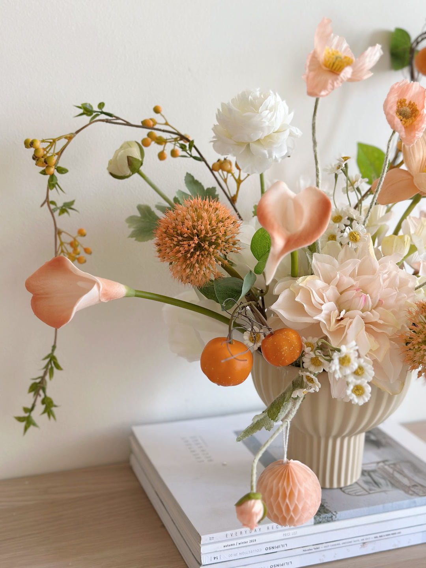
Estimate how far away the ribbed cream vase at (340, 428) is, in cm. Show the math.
Edge pixels: (251, 376), (412, 376)
Physical span ≈ 18.9 cm
Apparent span = 412 − 251 = 161 px
Focal length ≈ 530 px
Depth = focal length × physical span / apparent span = 530 × 18.9 / 161 = 62.2 cm
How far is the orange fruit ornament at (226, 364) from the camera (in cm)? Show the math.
Edge pixels: (200, 361), (253, 361)
Physical span ≈ 5.2 cm
Apparent span = 253 − 200 = 53 px
Depth = focal length × physical span / apparent span = 530 × 5.2 / 53 = 52.0 cm
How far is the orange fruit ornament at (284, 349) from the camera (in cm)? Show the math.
Edge pixels: (261, 347), (301, 347)
Physical span ≈ 4.0 cm
Apparent span = 301 − 261 = 40 px
Depth = focal length × physical span / apparent span = 530 × 4.0 / 40 = 53.0 cm
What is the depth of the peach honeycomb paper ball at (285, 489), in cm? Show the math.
Edge pixels: (290, 459), (290, 526)
Physical span ≈ 6.4 cm
Apparent span = 526 − 459 = 67 px
Depth = focal length × physical span / apparent span = 530 × 6.4 / 67 = 50.6 cm
